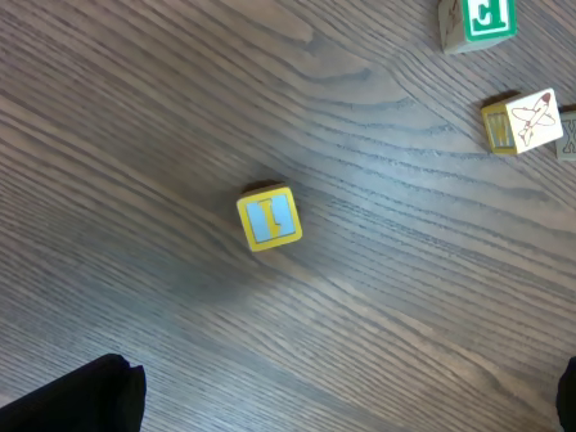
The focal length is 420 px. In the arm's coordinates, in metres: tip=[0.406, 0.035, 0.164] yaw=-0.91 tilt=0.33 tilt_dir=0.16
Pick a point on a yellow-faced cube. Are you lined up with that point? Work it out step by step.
Yellow-faced cube: pixel (266, 210)
Spot straight below the gripper: (290, 241)
Gap right in the picture ≈ -0.014 m
Gap up in the picture ≈ 0.023 m
Picture right, in the arm's axes = (cos(yaw), sin(yaw)) = (cos(-0.91), sin(-0.91)) = (0.614, -0.790)
Picture up, in the arm's axes = (-sin(yaw), cos(yaw)) = (0.790, 0.614)
Move = gap right × picture right + gap up × picture up = -0.014 × (0.614, -0.790) + 0.023 × (0.790, 0.614) = (0.010, 0.025) m
New position = tip + move = (0.406, 0.035) + (0.010, 0.025) = (0.416, 0.060) m
Length of the move = √(0.010² + 0.025²) = 0.027 m
Lined up (within 0.02 m)? 0.027 ≥ 0.02, so no
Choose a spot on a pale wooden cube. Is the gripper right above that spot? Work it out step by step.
Pale wooden cube: pixel (478, 21)
Spot straight below the gripper: (290, 241)
Gap right in the picture ≈ 0.099 m
Gap up in the picture ≈ 0.126 m
Picture right, in the arm's axes = (cos(yaw), sin(yaw)) = (cos(-0.91), sin(-0.91)) = (0.614, -0.790)
Picture up, in the arm's axes = (-sin(yaw), cos(yaw)) = (0.790, 0.614)
Move = gap right × picture right + gap up × picture up = 0.099 × (0.614, -0.790) + 0.126 × (0.790, 0.614) = (0.160, -0.001) m
New position = tip + move = (0.406, 0.035) + (0.160, -0.001) = (0.566, 0.034) m
Length of the move = √(0.160² + (-0.001)²) = 0.160 m
Lined up (within 0.02 m)? 0.160 ≥ 0.02, so no
